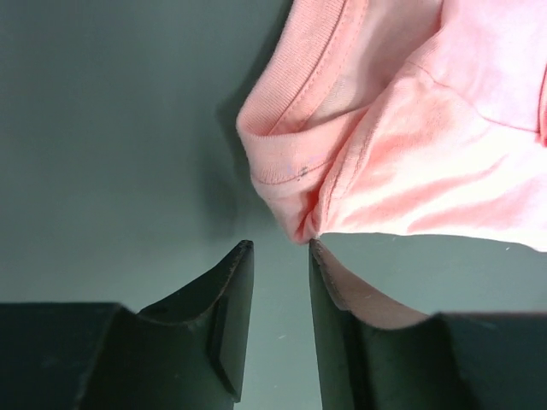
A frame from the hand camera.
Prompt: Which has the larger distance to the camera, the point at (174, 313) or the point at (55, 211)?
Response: Of the point at (174, 313) and the point at (55, 211), the one sitting further away is the point at (55, 211).

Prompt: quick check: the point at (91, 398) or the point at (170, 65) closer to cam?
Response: Of the two, the point at (91, 398) and the point at (170, 65), the one nearest the camera is the point at (91, 398).

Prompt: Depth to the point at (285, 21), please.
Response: In this image, the depth of the point at (285, 21) is roughly 12.1 centimeters.

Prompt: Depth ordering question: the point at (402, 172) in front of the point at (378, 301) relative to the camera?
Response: Nope

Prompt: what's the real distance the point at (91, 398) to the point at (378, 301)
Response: Going straight from the point at (91, 398) to the point at (378, 301) covers 6.5 centimeters.

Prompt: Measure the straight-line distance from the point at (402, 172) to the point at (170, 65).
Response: From the point at (402, 172) to the point at (170, 65) it is 11.0 centimeters.

